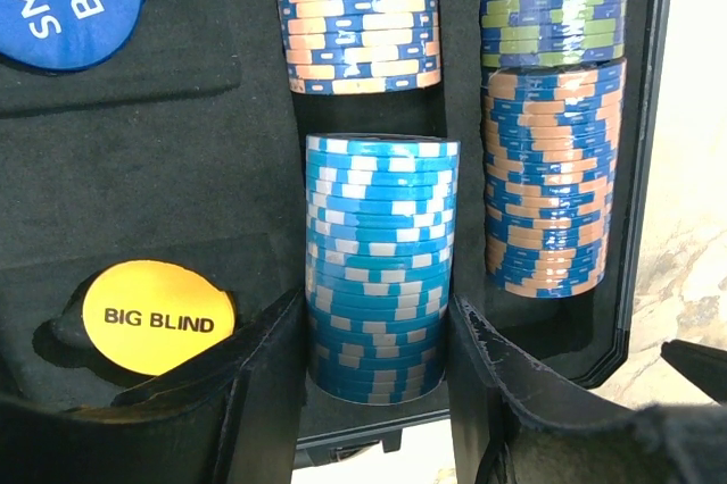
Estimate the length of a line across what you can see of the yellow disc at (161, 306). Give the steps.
Actual size ~ 4.5 cm
Opposite edges: (94, 344), (208, 281)
Apparent size = sqrt((208 - 94)**2 + (344 - 281)**2) = 130 px
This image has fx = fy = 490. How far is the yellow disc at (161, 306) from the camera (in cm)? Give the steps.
Depth = focal length * actual size / apparent size = 490 * 4.5 / 130 = 17.0 cm
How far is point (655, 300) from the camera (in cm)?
25.0
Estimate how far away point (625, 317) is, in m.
0.179
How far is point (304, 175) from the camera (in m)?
0.139
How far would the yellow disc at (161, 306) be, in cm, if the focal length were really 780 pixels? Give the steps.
Depth = focal length * actual size / apparent size = 780 * 4.5 / 130 = 27.0 cm
